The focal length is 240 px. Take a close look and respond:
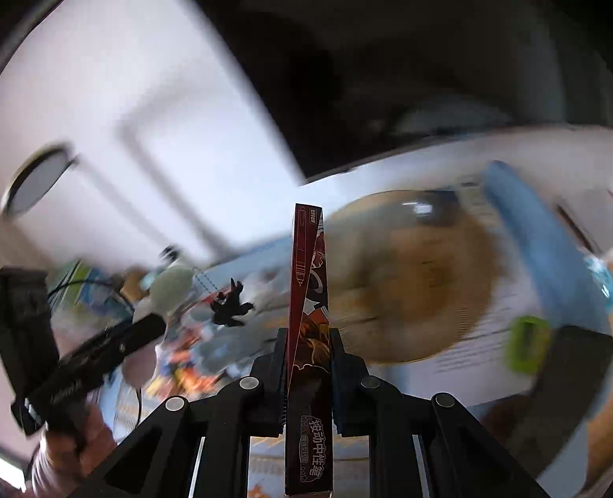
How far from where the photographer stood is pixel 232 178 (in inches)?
16.81

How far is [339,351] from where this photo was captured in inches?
3.72

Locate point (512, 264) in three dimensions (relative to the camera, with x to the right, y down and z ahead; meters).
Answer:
(0.313, 0.016, 0.273)

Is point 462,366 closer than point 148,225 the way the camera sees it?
Yes

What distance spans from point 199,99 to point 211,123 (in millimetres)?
48

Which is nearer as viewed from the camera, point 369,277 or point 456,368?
point 456,368

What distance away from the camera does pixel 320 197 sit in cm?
46.7

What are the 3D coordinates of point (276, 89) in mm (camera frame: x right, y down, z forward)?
(-32, -178, 229)

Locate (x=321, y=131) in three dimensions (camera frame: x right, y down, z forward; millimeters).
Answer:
(17, -141, 267)

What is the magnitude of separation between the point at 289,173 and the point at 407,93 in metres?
0.254

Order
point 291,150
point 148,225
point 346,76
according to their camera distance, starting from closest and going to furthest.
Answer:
point 346,76 → point 291,150 → point 148,225

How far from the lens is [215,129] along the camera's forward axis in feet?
1.157

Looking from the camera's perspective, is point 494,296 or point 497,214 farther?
point 497,214

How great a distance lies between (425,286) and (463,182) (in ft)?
0.809

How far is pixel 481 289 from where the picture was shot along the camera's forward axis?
0.775 ft

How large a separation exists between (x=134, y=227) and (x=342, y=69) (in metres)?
0.552

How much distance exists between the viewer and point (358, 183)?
1.463 feet

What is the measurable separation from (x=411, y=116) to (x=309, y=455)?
0.325 meters

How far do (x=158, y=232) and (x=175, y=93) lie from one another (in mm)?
330

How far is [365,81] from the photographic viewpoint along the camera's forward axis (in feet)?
0.725

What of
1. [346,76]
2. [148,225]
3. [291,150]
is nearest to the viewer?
[346,76]

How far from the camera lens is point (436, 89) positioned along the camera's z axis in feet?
0.714

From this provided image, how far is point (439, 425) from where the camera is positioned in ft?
0.162
